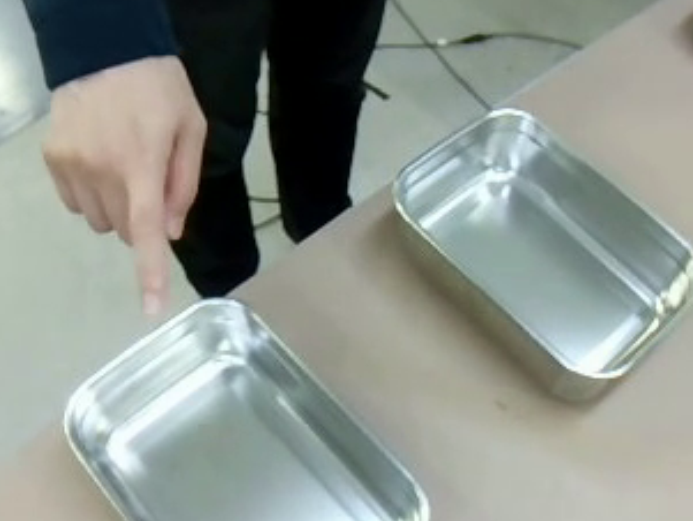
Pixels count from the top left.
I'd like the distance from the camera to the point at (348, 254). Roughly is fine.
55 centimeters
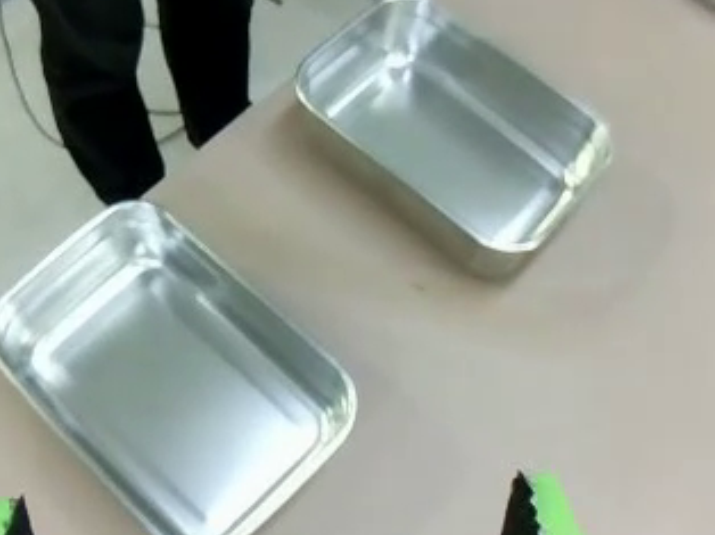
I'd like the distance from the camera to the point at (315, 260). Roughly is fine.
51 centimeters
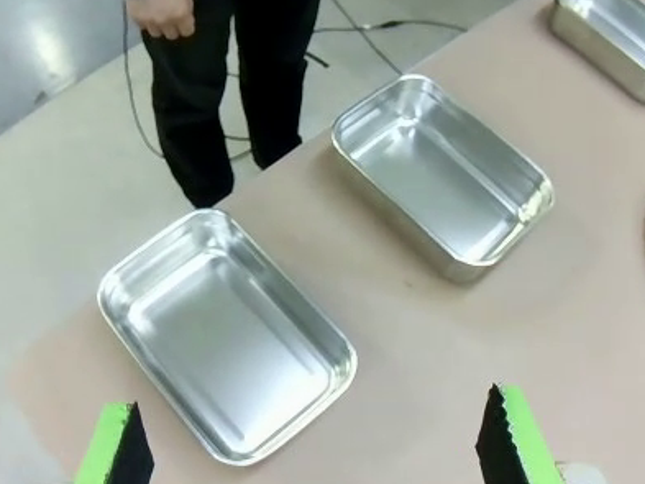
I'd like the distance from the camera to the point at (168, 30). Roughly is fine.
73 centimeters
